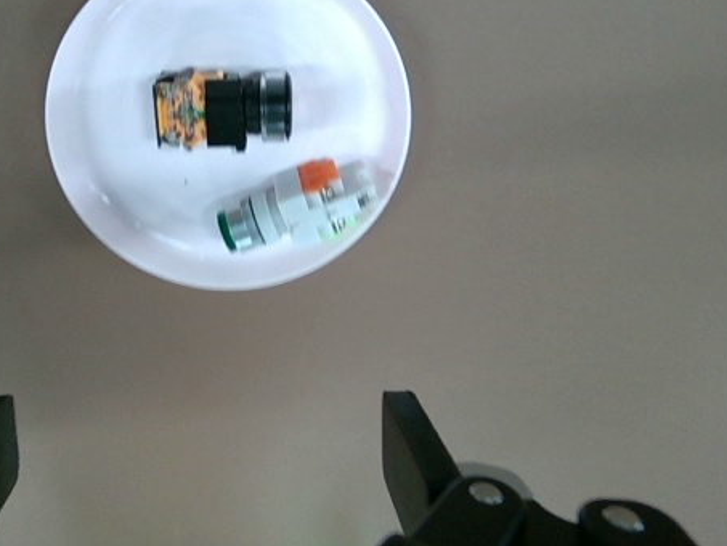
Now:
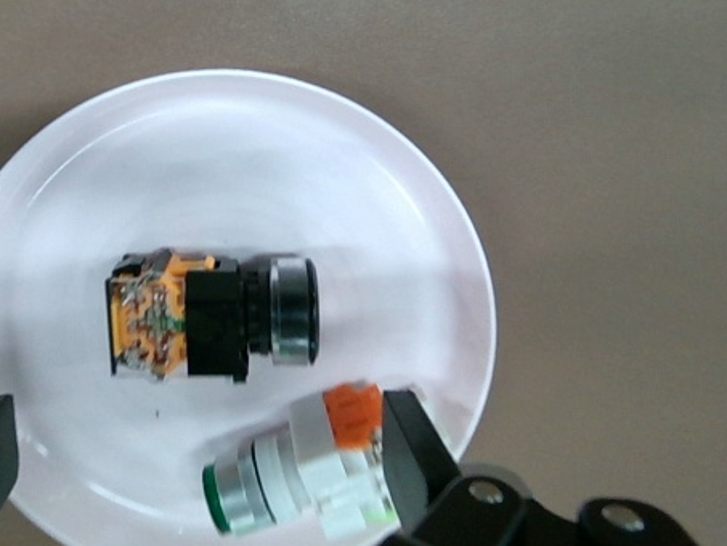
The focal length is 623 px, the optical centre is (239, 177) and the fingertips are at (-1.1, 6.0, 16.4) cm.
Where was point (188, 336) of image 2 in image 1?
[207, 122]
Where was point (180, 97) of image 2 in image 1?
out of view
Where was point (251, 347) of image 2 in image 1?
[248, 129]
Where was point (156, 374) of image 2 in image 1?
[186, 147]
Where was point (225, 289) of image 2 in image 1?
[231, 92]
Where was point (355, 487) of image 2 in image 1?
[314, 216]
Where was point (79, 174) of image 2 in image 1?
[128, 16]
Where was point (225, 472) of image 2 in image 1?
[232, 214]
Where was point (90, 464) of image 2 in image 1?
[142, 214]
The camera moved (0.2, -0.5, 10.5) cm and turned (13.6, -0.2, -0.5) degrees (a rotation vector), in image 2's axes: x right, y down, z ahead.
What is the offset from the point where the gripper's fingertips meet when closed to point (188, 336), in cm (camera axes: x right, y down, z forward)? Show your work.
Match in image 1: (207, 122)
Lens distortion: small
Without the rotation = (207, 122) rotated by (-13.6, 0.2, 0.5) degrees = (209, 270)
Parallax in y = 270 - 336 = -66 px
Pixels from centre = 270 - 177 = 93 px
Depth = (focal length * move down - pixels from centre * move ahead) / parallax = (623 * (-0.5) - 93 * 10.5) / (-66) = (-311.5 - 976.5) / (-66) = -1288 / (-66) = 19.5 cm
Right of the camera = (x - centre x) * depth / focal length = (188 - 239) * 19.5 / 623 = -1.6 cm
Down from the camera = (y - centre y) * depth / focal length = (336 - 177) * 19.5 / 623 = 5.0 cm
From the fingertips = (right, down, depth) - fingertips = (-1.6, 5.0, 19.5) - (-1.1, 6.0, 16.4) = (-0.5, -1.0, 3.1) cm
Would closing now pinch that exact spot? no
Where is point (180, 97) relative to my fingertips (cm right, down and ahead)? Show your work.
Match in image 1: out of view, so can't triangulate
Depth: about 20.4 cm
Right of the camera = (x - centre x) * depth / focal length = (180 - 239) * 20.4 / 623 = -1.9 cm
Down from the camera = (y - centre y) * depth / focal length = (97 - 177) * 20.4 / 623 = -2.6 cm
From the fingertips = (right, down, depth) - fingertips = (-1.9, -2.6, 20.4) - (-1.1, 6.0, 16.4) = (-0.8, -8.6, 4.0) cm
Would closing now pinch that exact spot? no
